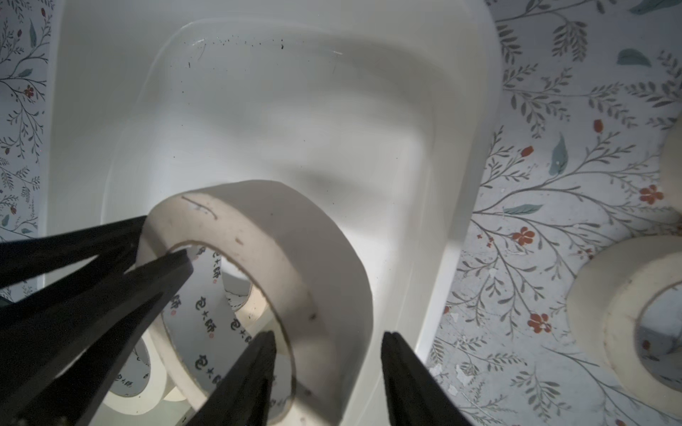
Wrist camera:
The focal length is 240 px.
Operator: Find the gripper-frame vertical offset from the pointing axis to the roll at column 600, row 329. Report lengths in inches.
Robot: down by 3.5 inches
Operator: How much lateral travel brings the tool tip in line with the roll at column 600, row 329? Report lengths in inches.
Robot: right by 9.0 inches
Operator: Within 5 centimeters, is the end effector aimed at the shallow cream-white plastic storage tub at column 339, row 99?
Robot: no
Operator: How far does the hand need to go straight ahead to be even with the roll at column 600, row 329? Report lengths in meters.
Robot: 0.079 meters
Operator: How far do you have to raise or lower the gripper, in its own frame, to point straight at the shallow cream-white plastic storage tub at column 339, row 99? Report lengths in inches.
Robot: up by 2.9 inches
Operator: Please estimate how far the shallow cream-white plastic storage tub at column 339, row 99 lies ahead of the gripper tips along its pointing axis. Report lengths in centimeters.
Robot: 18.6 centimeters
